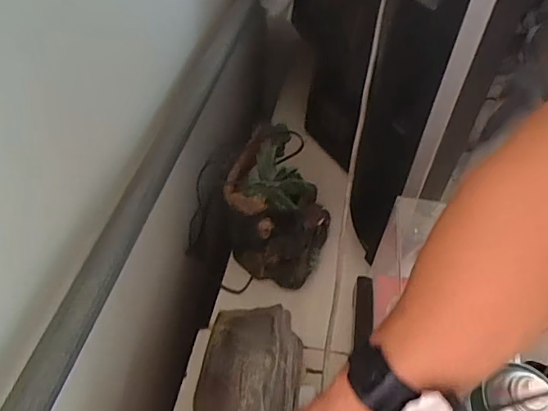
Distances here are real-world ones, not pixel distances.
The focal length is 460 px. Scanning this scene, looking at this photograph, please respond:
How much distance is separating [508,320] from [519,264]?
41 millimetres

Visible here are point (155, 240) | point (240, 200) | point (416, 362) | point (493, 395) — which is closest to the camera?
point (416, 362)

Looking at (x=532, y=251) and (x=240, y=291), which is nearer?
(x=532, y=251)

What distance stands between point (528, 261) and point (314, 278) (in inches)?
19.15

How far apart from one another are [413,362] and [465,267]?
0.081m

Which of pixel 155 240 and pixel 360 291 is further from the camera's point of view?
pixel 155 240

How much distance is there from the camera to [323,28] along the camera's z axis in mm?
940

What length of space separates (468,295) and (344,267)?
454 millimetres

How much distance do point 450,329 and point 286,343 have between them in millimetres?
286

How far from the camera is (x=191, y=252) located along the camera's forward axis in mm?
809

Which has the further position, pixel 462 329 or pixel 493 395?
pixel 493 395

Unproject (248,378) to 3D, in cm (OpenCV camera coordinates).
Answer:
(-2.5, 17.2, 45.5)

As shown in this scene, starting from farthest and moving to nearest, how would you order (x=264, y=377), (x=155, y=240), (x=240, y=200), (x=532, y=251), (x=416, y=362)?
(x=155, y=240) → (x=240, y=200) → (x=264, y=377) → (x=416, y=362) → (x=532, y=251)

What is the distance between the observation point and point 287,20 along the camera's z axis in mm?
975

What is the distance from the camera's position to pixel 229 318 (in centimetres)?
54.3

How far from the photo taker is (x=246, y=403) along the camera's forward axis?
44.0cm

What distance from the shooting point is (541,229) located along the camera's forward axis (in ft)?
0.905

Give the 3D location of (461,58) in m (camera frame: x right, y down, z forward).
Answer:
(0.194, -0.152, 0.474)

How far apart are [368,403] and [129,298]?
2.012ft

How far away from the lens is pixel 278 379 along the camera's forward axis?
50.6 cm

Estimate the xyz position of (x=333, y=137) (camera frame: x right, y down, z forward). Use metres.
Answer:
(0.121, -0.138, 0.928)

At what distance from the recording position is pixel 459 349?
1.003 feet

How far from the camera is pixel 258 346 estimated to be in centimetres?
51.3
